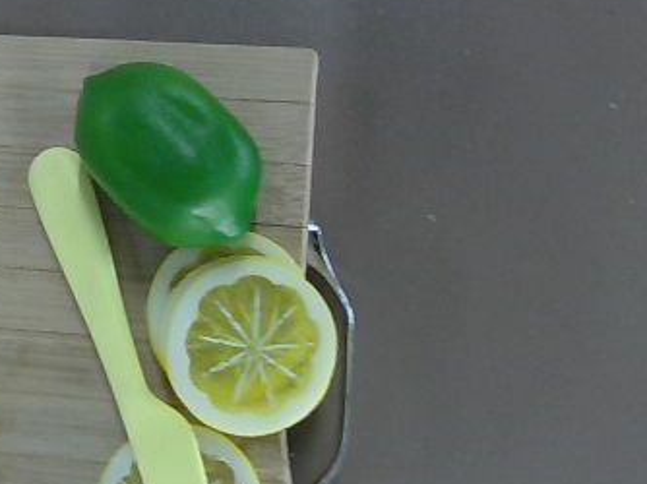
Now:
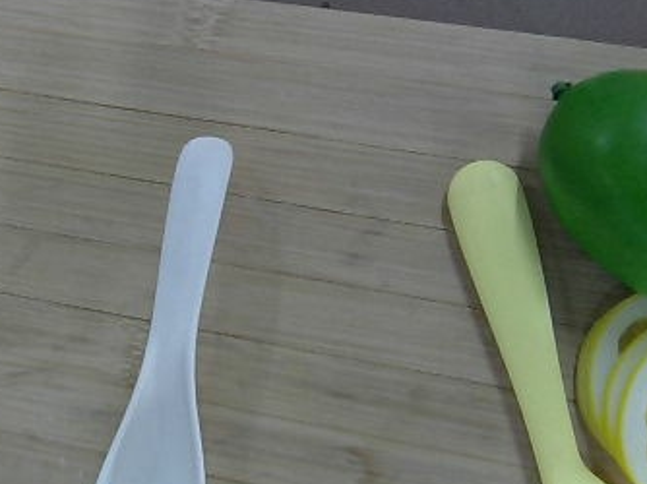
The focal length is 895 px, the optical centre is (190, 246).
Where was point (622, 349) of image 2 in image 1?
[170, 292]
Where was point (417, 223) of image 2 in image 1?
[13, 206]
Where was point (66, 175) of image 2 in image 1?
out of view
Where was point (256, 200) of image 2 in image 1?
out of view
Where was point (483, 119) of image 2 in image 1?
[59, 112]
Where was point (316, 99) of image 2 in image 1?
out of view
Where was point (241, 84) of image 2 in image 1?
out of view
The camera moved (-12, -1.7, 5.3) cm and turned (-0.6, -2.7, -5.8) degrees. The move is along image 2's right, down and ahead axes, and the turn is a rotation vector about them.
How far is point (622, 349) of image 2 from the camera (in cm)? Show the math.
Match in image 1: (170, 292)
Lens distortion: small
With the camera's turn undone = (170, 292) rotated by (0.6, 2.7, 5.8) degrees = (208, 282)
Shift in x = 208 - 622 = -414 px
Pixels from centre = 208 - 190 = 18 px
Depth = (focal length * move right - pixels from centre * move ahead) / shift = (895 * (-12) - 18 * 5.3) / (-414) = (-10740 - 95.4) / (-414) = -10835.4 / (-414) = 26.2 cm
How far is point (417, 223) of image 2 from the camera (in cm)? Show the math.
Match in image 1: (13, 206)
Lens distortion: small
With the camera's turn undone = (13, 206) rotated by (0.6, 2.7, 5.8) degrees = (62, 182)
Shift in x = 62 - 417 = -355 px
Pixels from centre = 62 - 190 = -128 px
Depth = (focal length * move right - pixels from centre * move ahead) / shift = (895 * (-12) - (-128) * 5.3) / (-355) = (-10740 - (-678.4)) / (-355) = -10061.6 / (-355) = 28.3 cm
